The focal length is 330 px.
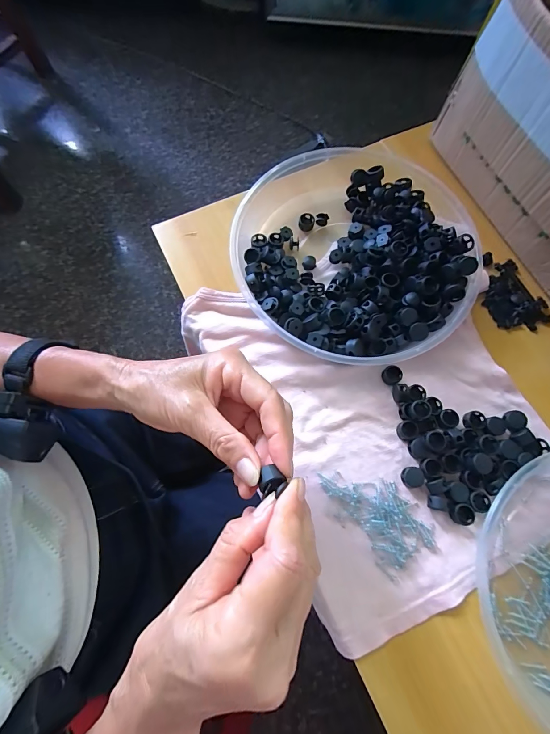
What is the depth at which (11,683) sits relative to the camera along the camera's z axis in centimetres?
19.9

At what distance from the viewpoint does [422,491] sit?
0.940 ft

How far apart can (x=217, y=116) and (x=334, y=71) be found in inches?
18.10

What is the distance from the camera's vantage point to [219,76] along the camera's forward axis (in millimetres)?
1115

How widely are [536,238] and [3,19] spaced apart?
5.605ft

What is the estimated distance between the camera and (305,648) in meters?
0.703

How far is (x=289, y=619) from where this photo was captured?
15.2 cm

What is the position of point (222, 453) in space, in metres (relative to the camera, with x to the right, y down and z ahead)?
(-0.031, 0.052, 0.199)

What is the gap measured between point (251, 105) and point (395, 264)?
113.7 cm

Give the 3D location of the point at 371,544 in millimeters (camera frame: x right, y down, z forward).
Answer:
(79, 145, 272)

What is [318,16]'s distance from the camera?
109.9 centimetres

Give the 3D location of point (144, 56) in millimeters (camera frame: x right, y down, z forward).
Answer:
(-448, -1068, 1147)

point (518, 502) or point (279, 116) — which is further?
point (279, 116)

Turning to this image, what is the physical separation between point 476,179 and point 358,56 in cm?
117.9

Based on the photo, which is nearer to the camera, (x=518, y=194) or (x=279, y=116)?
(x=518, y=194)

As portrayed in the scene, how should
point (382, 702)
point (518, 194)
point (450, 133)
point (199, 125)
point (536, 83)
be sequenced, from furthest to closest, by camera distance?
1. point (199, 125)
2. point (450, 133)
3. point (518, 194)
4. point (536, 83)
5. point (382, 702)

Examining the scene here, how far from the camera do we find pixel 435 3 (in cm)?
103.3

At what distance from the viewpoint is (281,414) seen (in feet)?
0.660

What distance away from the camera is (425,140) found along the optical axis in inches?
16.10

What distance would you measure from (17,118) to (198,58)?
0.618m

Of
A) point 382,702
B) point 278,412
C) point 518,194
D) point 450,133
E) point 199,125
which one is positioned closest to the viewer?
point 278,412

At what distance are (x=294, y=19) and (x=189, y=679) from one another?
63.53 inches

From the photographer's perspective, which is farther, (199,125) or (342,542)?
(199,125)
